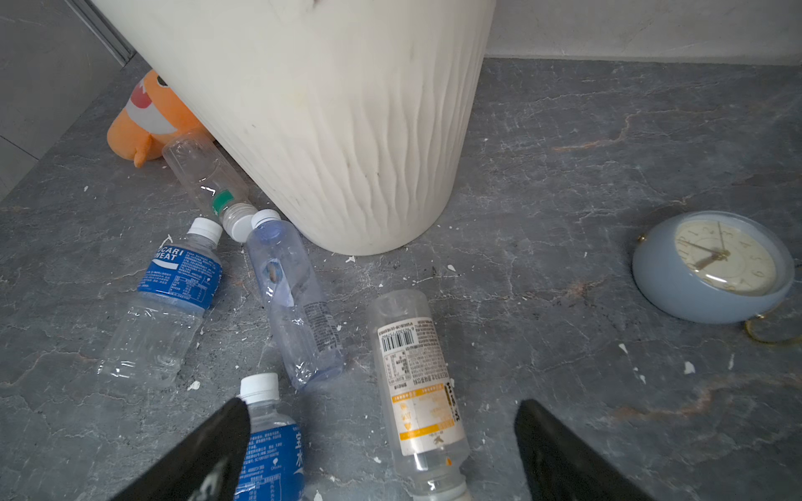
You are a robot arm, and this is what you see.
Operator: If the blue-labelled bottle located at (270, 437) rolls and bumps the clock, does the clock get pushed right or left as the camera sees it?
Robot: Right
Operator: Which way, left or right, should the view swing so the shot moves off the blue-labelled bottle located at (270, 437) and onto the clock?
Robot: Right
